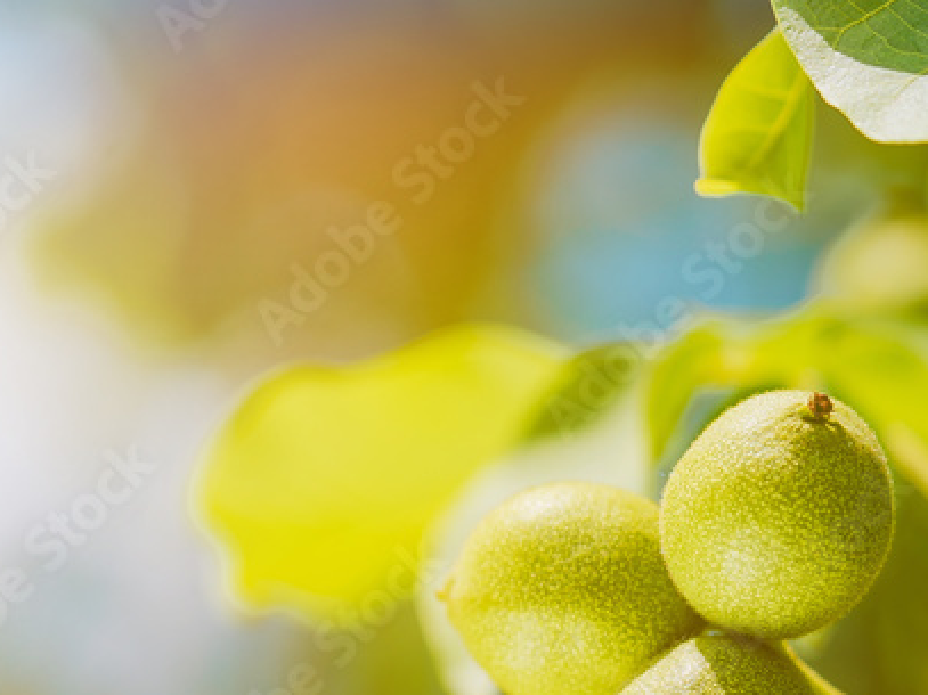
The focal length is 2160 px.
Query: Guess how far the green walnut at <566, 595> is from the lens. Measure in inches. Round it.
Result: 15
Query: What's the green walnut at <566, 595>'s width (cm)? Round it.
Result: 4
